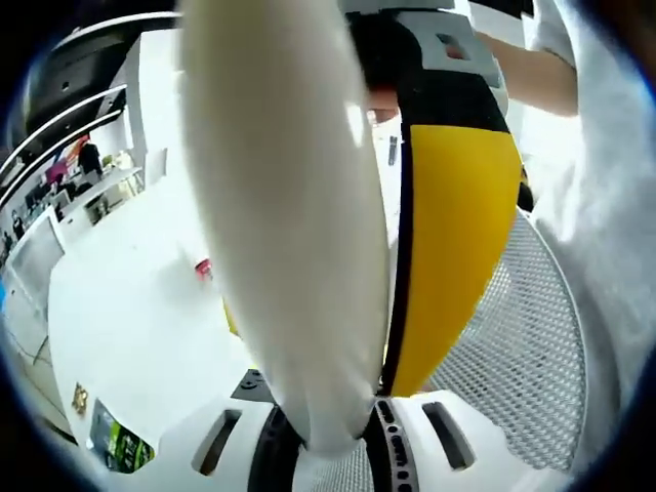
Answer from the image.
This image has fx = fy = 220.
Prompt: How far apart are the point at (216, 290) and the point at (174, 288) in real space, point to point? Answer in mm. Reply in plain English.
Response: Straight line: 96 millimeters.

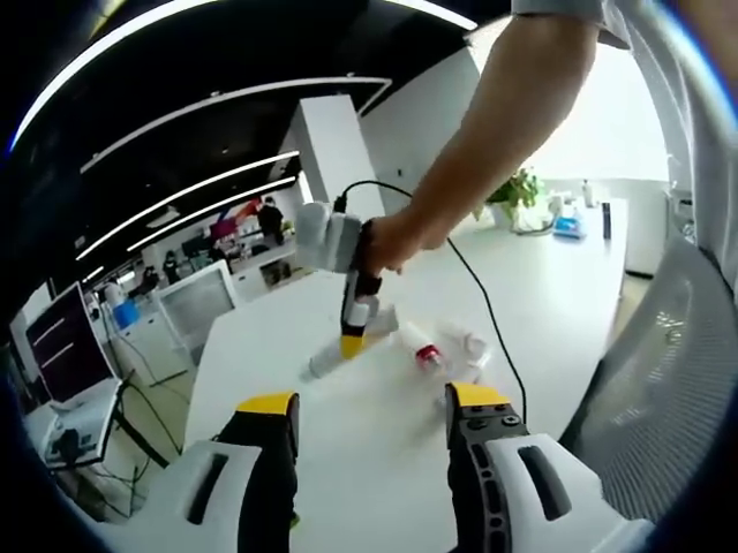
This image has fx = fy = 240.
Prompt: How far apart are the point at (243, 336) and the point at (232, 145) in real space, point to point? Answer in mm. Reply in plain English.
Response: Straight line: 4008 millimeters.

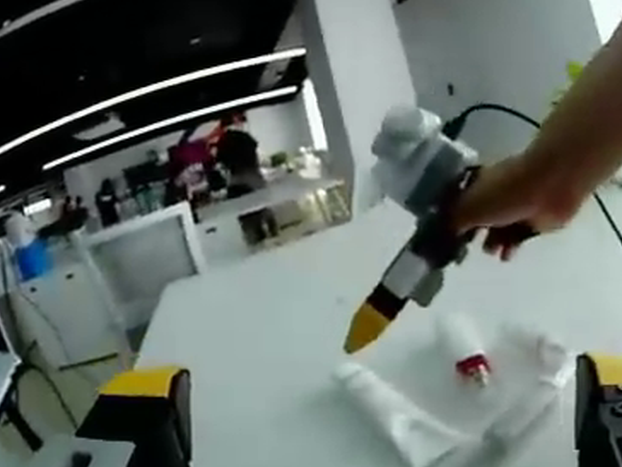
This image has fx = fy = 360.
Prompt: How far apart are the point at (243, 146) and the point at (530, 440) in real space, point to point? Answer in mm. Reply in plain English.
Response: Straight line: 4510 millimeters.

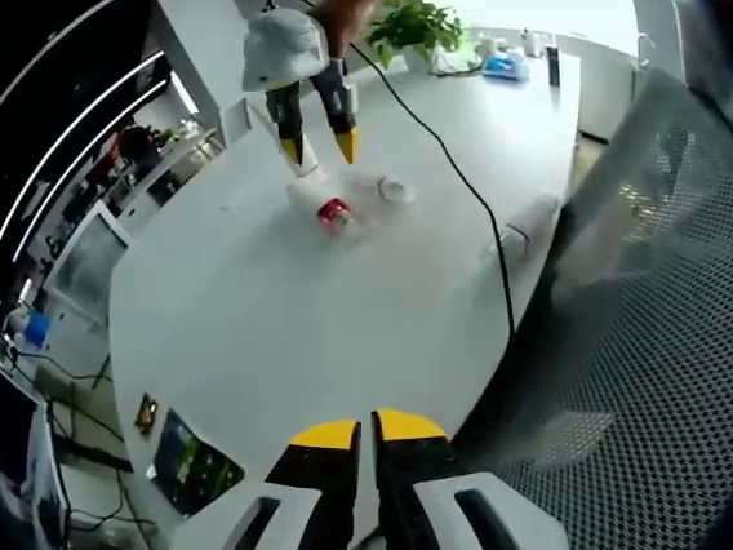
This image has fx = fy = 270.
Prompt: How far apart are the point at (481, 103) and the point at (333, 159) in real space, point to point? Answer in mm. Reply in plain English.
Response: Straight line: 368 millimeters.

